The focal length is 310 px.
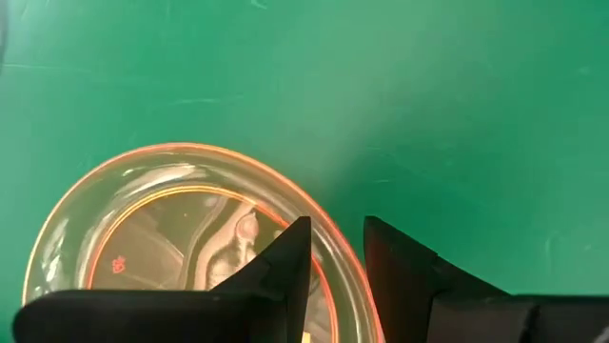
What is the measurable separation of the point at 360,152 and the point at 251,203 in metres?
0.049

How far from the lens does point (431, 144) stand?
0.388ft

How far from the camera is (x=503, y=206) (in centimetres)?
11.5

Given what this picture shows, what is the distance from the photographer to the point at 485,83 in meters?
0.114

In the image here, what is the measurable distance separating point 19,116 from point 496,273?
228 mm

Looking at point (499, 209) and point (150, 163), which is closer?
point (499, 209)

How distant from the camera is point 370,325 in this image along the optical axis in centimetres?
12.4

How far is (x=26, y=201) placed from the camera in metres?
0.154

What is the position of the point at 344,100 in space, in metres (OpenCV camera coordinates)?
(0.015, -0.030, 0.123)

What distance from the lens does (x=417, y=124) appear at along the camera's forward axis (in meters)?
0.119

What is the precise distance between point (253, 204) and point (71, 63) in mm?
112

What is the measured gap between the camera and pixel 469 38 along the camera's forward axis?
114mm

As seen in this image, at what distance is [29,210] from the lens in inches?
6.04

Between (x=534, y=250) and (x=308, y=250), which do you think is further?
(x=534, y=250)

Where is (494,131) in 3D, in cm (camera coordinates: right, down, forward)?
(7.0, -1.6, 11.4)

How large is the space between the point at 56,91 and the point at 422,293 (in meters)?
0.179

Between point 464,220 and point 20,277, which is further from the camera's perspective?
point 20,277
